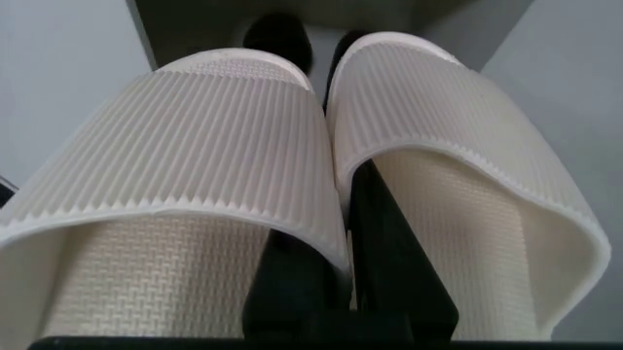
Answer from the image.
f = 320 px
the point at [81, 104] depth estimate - 253 mm
